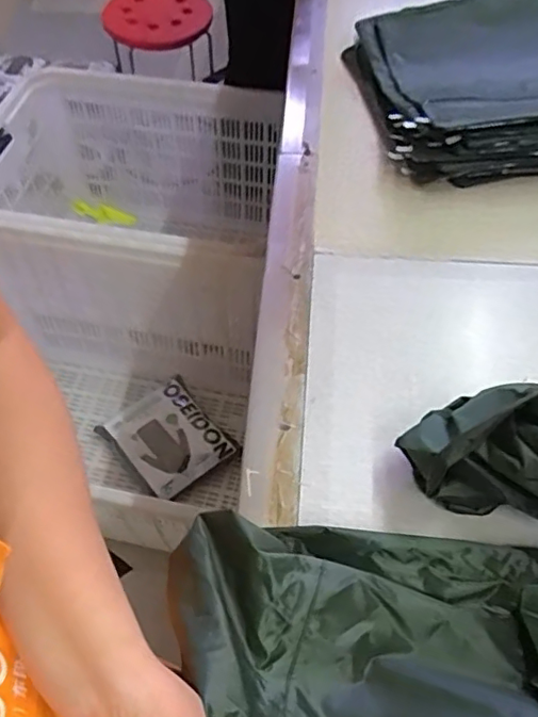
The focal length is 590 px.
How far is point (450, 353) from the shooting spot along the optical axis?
0.569m

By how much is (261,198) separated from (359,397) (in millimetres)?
1304

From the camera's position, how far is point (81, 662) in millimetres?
265

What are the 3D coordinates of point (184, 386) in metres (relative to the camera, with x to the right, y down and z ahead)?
(-0.206, 0.074, 1.435)

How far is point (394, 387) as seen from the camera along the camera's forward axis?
1.794ft

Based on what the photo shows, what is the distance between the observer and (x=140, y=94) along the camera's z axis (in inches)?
66.37

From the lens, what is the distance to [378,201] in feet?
2.334

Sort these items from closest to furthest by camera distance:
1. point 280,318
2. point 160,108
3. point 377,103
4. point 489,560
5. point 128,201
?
point 489,560 → point 280,318 → point 377,103 → point 160,108 → point 128,201

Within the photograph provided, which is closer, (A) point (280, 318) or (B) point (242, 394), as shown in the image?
(A) point (280, 318)

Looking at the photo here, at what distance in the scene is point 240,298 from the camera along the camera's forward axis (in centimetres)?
126.2

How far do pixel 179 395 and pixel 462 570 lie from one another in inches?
41.08

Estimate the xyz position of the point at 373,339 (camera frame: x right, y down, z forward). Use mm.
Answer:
(98, -14, 580)

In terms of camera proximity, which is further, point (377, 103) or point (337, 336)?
point (377, 103)

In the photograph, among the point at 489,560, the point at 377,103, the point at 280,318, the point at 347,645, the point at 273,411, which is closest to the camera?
the point at 347,645

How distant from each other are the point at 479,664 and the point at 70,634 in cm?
27.4

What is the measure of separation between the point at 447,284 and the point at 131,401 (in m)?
1.004

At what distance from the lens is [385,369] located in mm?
560

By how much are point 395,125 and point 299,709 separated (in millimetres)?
632

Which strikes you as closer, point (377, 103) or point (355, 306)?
point (355, 306)

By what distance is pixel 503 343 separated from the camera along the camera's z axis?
57.2 cm

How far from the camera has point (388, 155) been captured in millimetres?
738

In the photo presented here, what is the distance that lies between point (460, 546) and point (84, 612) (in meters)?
0.288

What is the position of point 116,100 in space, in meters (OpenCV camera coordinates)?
(-0.417, -0.682, 1.709)
